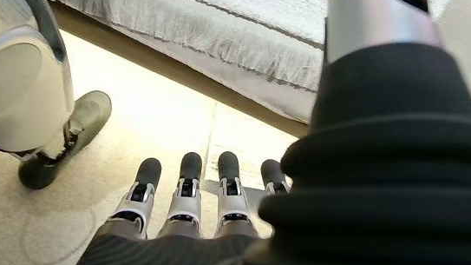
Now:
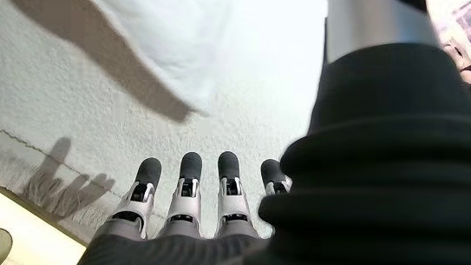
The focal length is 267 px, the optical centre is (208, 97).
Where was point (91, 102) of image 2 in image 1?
out of view
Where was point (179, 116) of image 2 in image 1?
out of view
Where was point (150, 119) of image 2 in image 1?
out of view
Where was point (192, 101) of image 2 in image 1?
out of view
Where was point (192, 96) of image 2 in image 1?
out of view
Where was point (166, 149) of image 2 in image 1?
out of view
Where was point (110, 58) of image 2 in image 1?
out of view
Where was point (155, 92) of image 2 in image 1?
out of view
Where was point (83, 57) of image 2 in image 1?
out of view
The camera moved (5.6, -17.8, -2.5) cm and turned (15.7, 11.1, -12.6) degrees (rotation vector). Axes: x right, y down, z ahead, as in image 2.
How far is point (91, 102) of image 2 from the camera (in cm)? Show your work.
In image 1: out of view, so can't triangulate
Depth by eye ≈ 32.9 cm
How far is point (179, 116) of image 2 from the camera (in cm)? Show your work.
In image 1: out of view, so can't triangulate
Depth by eye ≈ 35.8 cm
